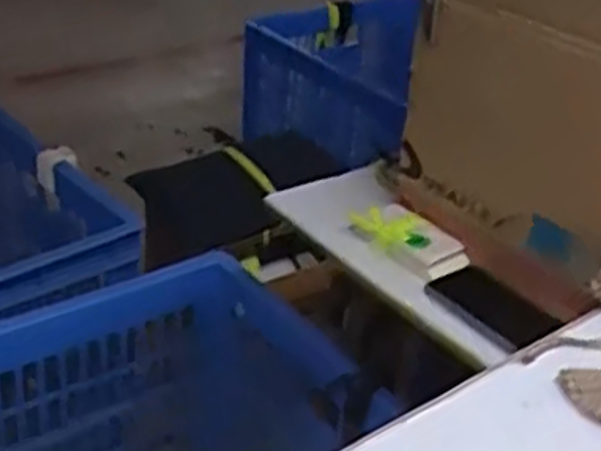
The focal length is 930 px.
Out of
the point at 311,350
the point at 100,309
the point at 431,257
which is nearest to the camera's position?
the point at 431,257

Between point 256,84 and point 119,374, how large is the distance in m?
1.04

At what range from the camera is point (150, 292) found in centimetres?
124.3

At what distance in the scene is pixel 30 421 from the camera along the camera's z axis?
1.23m

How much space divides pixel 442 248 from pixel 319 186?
7.20 inches

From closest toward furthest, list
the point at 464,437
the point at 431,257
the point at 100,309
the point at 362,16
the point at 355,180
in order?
the point at 464,437 → the point at 431,257 → the point at 355,180 → the point at 100,309 → the point at 362,16

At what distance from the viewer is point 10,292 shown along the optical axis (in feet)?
4.07

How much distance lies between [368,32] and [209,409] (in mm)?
1221

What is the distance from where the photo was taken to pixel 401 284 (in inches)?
37.16

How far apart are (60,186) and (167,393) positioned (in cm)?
41.7

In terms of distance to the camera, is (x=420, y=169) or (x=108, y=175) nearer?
(x=420, y=169)

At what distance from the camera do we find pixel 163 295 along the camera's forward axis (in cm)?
125.2

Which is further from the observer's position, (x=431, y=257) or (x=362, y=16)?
(x=362, y=16)

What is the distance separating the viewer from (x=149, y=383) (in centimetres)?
131.4

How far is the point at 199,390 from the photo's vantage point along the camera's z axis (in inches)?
53.41

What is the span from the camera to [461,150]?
0.98m

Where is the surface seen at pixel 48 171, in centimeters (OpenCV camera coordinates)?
(-40.6, -8.8, 149.6)

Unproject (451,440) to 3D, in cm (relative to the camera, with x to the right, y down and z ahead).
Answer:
(10.7, 15.2, 67.2)

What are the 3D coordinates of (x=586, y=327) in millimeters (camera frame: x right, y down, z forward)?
(240, 85, 791)

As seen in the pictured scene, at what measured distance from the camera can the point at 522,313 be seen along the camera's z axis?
955mm

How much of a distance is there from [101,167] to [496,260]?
160.7cm

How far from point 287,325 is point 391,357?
272 mm
